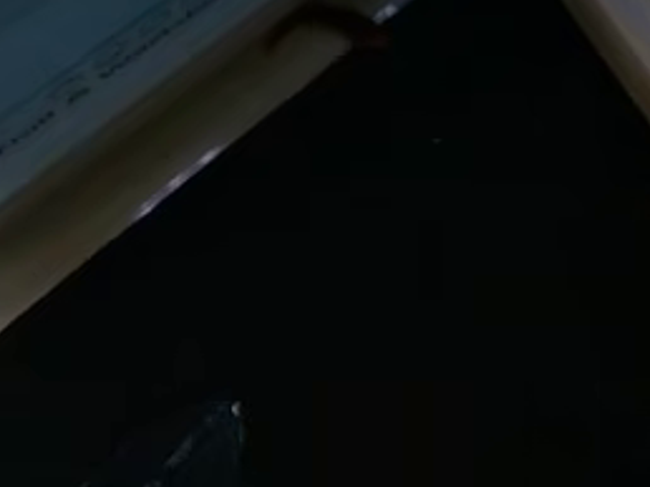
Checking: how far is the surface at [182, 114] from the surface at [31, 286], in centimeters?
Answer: 13.5 cm
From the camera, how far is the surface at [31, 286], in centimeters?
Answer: 64.1 cm
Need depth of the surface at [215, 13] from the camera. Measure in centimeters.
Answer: 54.6 cm
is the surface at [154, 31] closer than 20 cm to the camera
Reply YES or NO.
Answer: NO
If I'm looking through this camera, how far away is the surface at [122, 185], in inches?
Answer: 25.3 in
